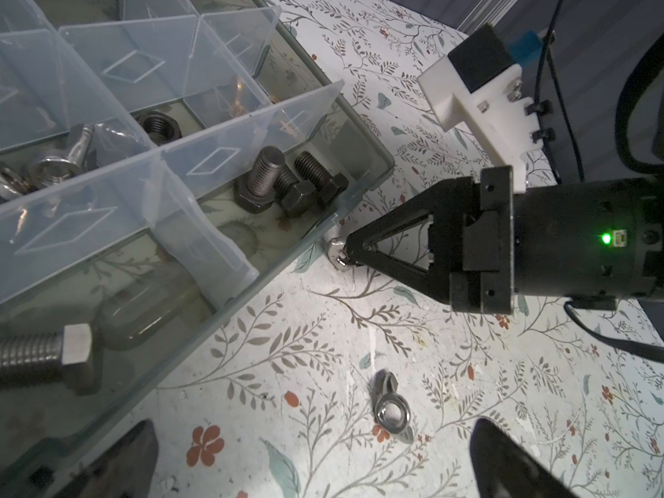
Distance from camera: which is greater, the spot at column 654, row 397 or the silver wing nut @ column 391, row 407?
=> the spot at column 654, row 397
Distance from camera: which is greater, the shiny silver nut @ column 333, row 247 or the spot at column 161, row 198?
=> the shiny silver nut @ column 333, row 247
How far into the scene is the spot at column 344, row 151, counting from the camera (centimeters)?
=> approx. 24.6 centimeters
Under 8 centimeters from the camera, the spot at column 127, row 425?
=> nope
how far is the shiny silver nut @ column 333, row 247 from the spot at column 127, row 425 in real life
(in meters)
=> approx. 0.147 meters
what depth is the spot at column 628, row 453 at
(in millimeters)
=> approx. 325 millimeters
